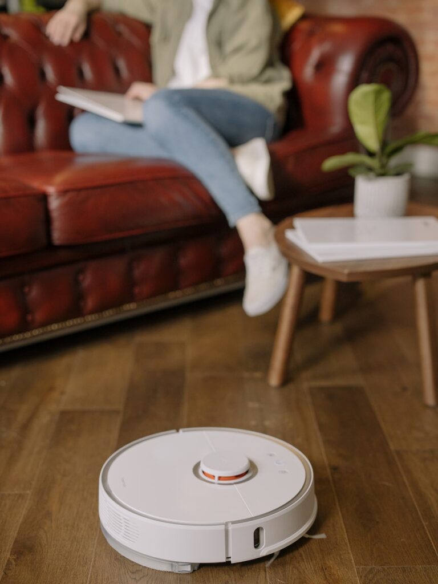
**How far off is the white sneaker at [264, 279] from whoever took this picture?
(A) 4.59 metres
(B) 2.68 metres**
B

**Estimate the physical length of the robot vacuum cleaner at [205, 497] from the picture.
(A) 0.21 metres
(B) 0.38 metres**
B

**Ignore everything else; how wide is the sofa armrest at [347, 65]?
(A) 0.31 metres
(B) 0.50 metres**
A

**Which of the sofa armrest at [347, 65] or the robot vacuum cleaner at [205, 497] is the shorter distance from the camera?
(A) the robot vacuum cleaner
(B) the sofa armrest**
A

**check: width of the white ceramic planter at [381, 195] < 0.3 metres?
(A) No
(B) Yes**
B

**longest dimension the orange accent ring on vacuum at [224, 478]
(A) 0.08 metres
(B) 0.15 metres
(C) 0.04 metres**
A

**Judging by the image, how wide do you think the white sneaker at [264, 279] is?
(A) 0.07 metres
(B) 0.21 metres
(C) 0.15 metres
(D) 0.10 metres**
D

